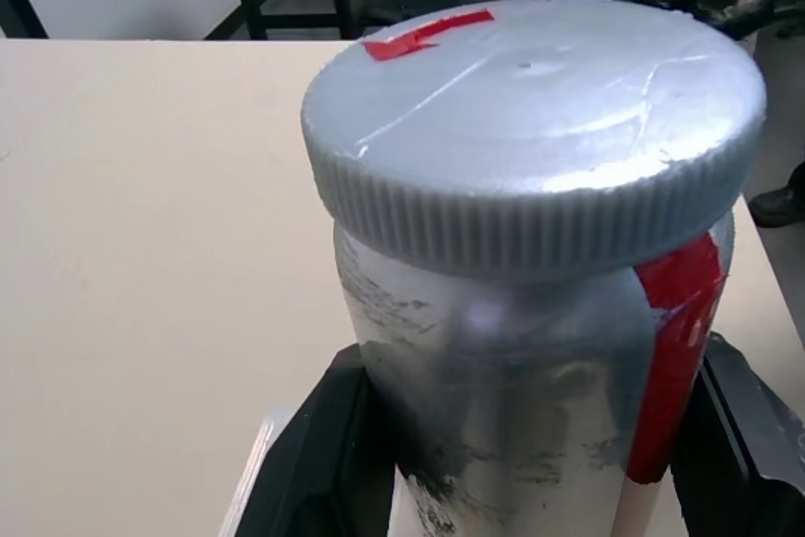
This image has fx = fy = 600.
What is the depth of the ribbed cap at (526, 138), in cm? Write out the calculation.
Physical span ≈ 5.7 cm
Endpoints: (306, 138), (757, 138)
Span in pixels = 757 − 306 = 451 px
Distance = focal length × physical span / span in pixels = 600 × 5.7 / 451 = 7.6 cm
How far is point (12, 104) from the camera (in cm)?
51.7
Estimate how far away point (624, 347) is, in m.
0.082
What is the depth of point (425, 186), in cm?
6.8
